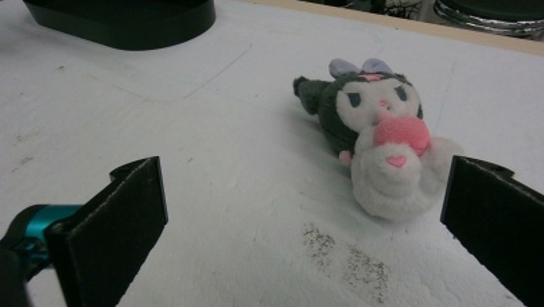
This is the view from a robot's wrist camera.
**Say which is nearer to the lens: pixel <436, 264> or pixel <140, 236>. Tell me briefly.**
It's pixel <140, 236>.

**Is the camera closer to pixel <376, 245> than to pixel <38, 18>?**
Yes.

**Which one's further back, pixel <311, 81> or pixel <424, 37>? Tell me briefly.**
Pixel <424, 37> is more distant.

**How far does the camera sit from pixel <500, 142>? Report lengths in cm. Tell me briefly.**
Roughly 21.0 cm from the viewpoint.

